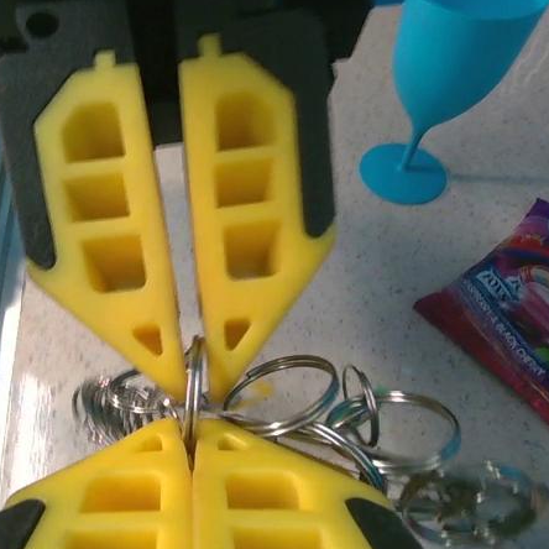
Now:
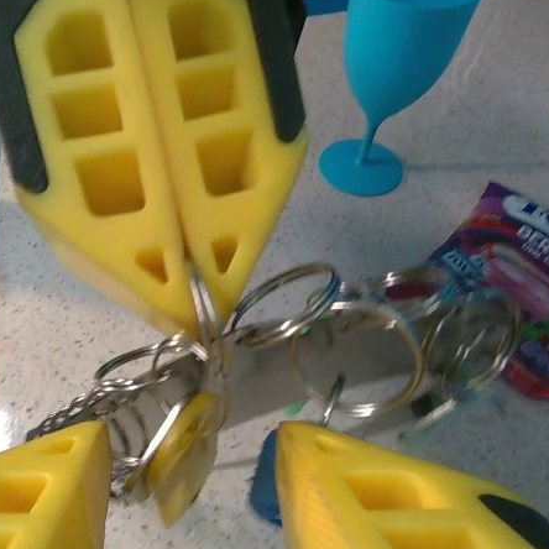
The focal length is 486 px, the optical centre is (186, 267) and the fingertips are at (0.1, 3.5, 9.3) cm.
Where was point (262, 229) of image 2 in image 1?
[277, 312]
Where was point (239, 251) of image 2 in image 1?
[250, 331]
